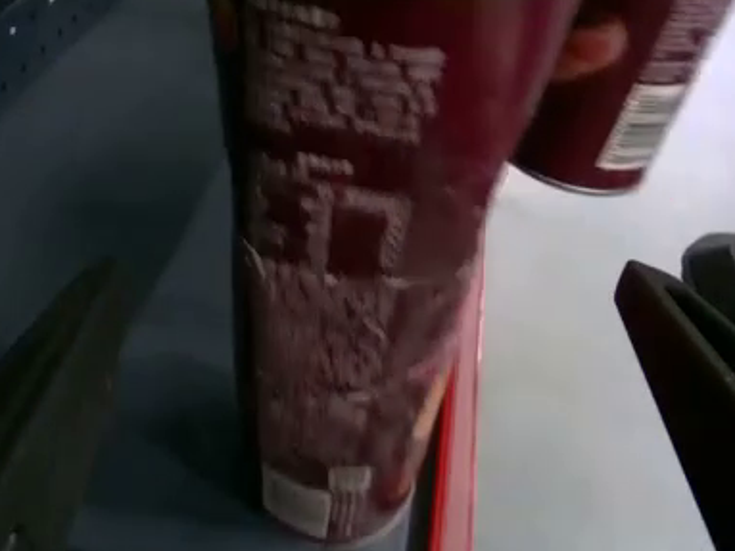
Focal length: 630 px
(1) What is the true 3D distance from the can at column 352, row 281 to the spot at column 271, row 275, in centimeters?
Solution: 1.8 cm
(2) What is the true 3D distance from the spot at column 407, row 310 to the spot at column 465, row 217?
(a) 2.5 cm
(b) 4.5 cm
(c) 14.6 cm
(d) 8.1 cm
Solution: a
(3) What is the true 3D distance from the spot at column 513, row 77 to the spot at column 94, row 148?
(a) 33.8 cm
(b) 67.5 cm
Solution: a
